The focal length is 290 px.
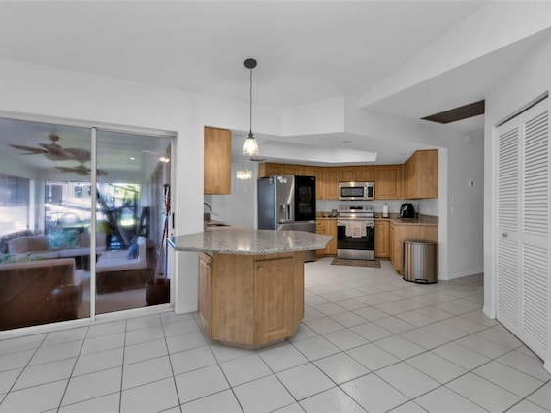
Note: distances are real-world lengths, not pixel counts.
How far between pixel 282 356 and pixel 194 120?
2.72 meters

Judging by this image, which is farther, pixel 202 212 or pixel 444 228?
pixel 444 228

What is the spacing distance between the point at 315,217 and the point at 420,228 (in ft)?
7.21

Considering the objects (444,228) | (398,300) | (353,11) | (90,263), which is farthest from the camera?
(444,228)

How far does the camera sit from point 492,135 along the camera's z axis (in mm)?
3002

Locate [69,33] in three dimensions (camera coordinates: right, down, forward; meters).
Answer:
(-1.64, -1.38, 2.34)

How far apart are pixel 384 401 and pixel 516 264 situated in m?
1.87

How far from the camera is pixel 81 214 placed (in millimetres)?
3129

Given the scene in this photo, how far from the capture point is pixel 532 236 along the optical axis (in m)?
2.36

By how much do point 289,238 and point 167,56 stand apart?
202cm

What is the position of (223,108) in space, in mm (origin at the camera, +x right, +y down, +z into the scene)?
(-648, -1233, 3628)

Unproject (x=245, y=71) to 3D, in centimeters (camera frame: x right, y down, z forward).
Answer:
(-30, -138, 295)

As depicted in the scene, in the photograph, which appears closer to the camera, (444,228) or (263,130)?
(263,130)

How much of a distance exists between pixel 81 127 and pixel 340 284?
3.93 meters

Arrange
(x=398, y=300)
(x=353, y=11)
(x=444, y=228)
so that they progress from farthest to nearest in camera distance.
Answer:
(x=444, y=228), (x=398, y=300), (x=353, y=11)

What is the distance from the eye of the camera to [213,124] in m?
3.59

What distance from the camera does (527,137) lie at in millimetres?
2438

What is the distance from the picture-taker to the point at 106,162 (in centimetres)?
324

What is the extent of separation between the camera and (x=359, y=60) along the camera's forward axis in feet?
9.08

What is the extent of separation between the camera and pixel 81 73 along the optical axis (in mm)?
2951

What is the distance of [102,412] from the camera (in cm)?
174

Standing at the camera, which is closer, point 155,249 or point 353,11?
point 353,11

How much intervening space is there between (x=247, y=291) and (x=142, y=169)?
2.05m
